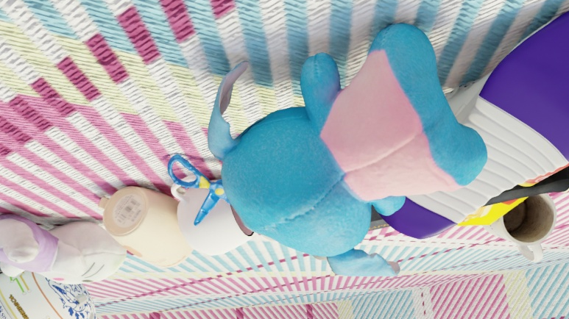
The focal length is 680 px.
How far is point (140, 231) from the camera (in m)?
0.788
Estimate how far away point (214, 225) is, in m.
0.759
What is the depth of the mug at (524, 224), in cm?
98.9
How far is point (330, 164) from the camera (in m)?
0.455
